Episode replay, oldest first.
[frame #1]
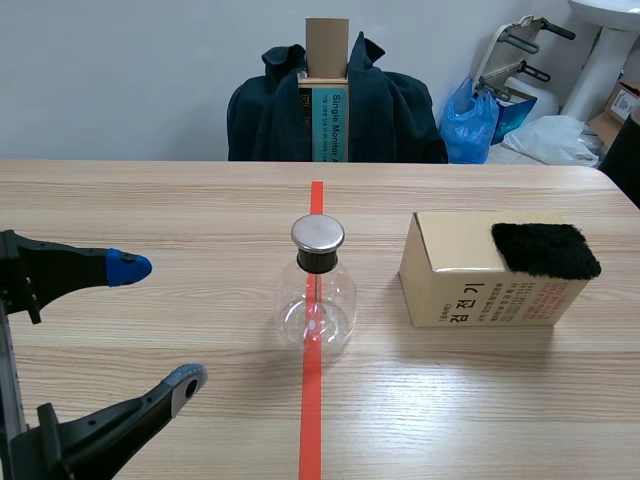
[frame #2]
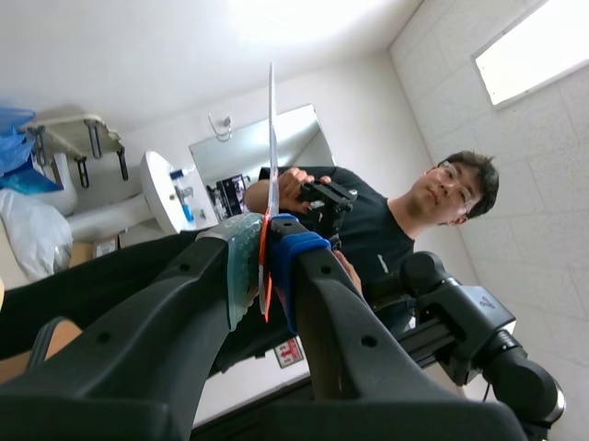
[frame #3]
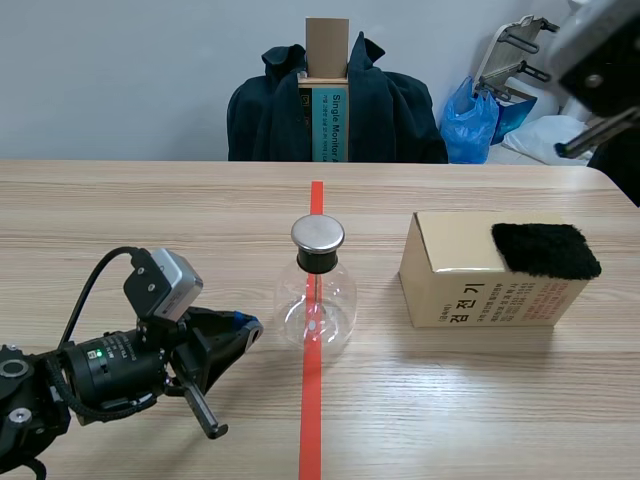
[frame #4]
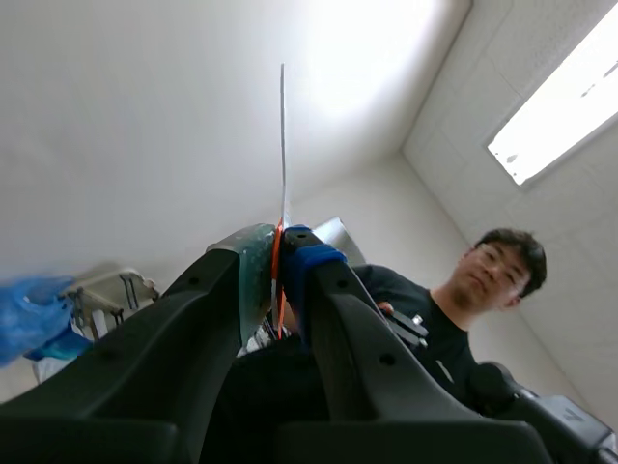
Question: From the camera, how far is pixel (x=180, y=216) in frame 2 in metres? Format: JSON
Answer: {"value_m": 2.22}

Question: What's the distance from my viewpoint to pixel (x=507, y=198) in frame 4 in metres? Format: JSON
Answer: {"value_m": 2.01}

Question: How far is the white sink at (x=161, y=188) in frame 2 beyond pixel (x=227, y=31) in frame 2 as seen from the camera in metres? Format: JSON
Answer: {"value_m": 0.41}

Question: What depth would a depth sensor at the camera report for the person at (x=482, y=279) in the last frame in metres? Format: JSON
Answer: {"value_m": 0.89}

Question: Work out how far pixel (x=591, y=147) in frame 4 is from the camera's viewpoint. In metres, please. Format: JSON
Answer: {"value_m": 1.47}

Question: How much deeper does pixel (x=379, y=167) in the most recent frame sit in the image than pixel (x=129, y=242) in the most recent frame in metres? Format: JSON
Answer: {"value_m": 0.88}

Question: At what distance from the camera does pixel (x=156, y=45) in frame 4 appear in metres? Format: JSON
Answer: {"value_m": 1.04}

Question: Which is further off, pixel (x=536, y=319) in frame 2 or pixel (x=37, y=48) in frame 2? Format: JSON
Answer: {"value": "pixel (x=536, y=319) in frame 2"}

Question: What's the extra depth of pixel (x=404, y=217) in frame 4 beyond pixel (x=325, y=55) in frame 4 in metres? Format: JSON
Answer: {"value_m": 1.19}

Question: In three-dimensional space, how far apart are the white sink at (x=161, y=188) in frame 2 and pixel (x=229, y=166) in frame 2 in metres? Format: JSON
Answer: {"value_m": 0.89}

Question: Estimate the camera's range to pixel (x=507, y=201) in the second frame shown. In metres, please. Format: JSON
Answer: {"value_m": 2.00}

